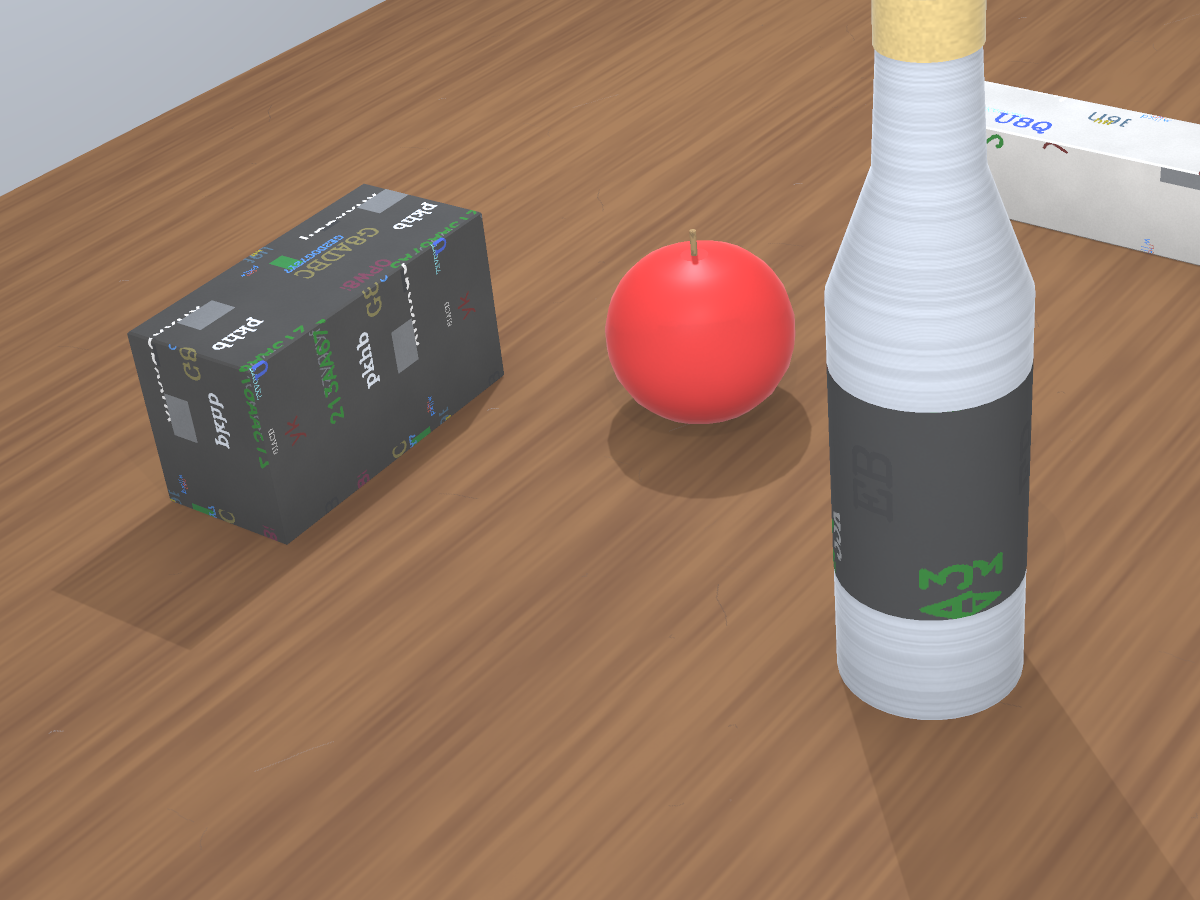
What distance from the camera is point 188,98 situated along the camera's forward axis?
1.18 meters

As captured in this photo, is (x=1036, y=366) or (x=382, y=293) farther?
(x=1036, y=366)

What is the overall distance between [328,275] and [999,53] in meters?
0.46

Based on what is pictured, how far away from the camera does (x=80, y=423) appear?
32.31 inches

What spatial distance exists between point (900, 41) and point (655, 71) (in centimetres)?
56.5

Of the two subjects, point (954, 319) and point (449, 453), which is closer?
point (954, 319)

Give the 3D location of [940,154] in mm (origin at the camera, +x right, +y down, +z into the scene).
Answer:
(91, -79, 531)

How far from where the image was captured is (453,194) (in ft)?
3.17

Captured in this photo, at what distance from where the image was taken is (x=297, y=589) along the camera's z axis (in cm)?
71.1

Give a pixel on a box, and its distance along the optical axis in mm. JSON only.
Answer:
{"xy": [319, 359], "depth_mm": 721}

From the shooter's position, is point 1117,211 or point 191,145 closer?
point 1117,211

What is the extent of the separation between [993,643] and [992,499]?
0.06 metres

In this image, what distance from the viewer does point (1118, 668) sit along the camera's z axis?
63.5 centimetres

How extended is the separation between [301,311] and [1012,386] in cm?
27.9

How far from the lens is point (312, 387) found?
28.42 inches

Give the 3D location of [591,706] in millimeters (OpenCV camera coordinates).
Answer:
(-3, 83, 643)

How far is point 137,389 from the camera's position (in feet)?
2.75

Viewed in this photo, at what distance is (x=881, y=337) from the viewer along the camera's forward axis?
1.808 feet
